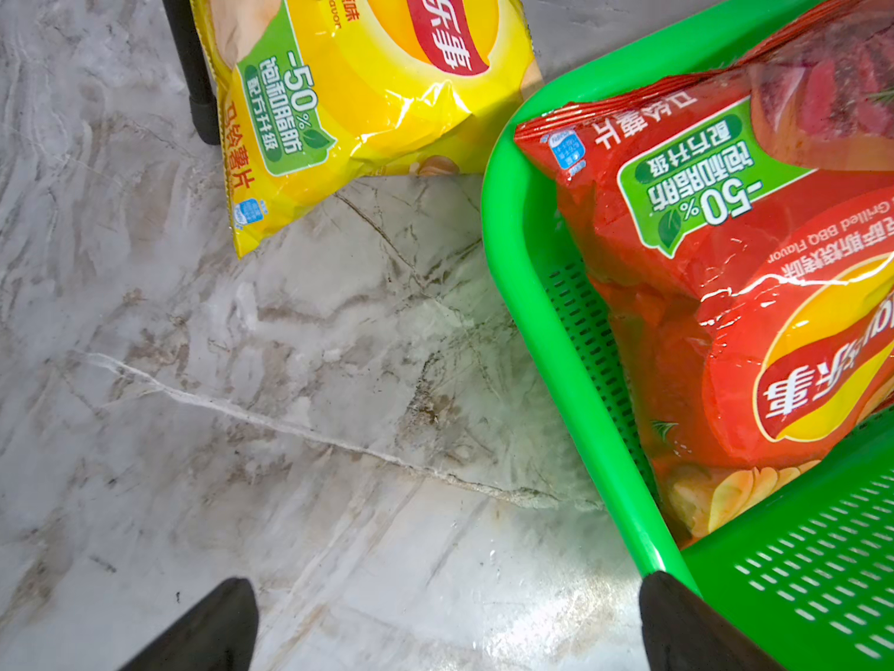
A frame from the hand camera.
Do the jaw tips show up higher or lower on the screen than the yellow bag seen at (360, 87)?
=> Lower.
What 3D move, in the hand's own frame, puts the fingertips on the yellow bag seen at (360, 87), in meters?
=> Left: 0.040 m, up: 0.114 m, forward: 0.159 m.
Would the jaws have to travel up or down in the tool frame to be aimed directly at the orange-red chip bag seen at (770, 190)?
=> Up.
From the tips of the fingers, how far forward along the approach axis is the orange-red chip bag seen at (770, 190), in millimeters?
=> 110 mm.
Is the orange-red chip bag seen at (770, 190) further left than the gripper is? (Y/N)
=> N.
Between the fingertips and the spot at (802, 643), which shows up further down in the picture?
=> The spot at (802, 643).
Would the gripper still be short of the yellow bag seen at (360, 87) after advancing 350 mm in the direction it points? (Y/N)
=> N.
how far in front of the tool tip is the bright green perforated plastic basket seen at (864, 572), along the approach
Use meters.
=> 0.061 m.
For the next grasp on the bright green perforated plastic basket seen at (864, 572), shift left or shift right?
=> Right.
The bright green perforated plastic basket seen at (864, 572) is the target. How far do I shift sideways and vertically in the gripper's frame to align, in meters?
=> Right: 0.193 m, down: 0.072 m.
